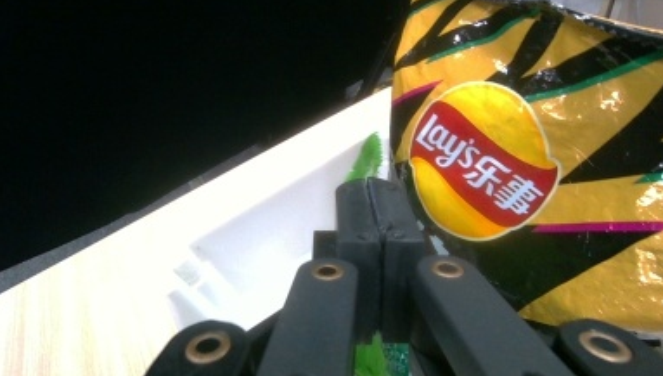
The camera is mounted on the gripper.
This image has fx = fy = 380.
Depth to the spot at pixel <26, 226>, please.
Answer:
111.0 centimetres
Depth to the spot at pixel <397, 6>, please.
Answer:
123.8 centimetres
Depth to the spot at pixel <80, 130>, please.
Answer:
102.6 centimetres
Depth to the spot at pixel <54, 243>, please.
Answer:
119.0 centimetres
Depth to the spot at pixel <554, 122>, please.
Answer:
10.9 centimetres
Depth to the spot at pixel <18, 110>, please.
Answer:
92.5 centimetres
